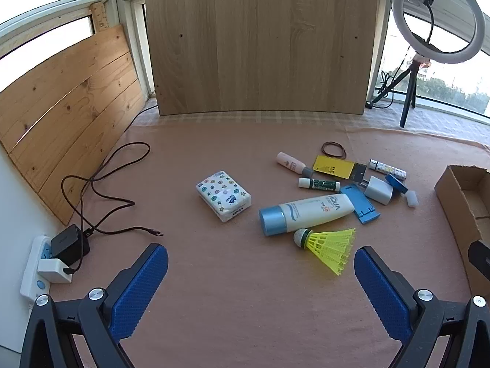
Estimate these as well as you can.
width (the white AQUA sunscreen tube @ (314, 211))	4 cm
width (the box @ (227, 197))	5 cm
lens-to-white AQUA sunscreen tube @ (314, 211) distance	31 cm
